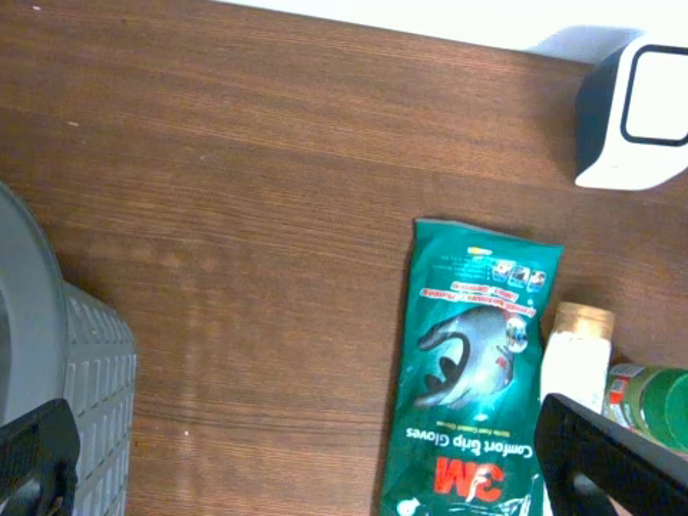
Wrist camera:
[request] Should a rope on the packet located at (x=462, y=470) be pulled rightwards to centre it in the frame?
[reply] No
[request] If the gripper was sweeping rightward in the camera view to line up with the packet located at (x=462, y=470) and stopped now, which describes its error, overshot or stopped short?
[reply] Stopped short
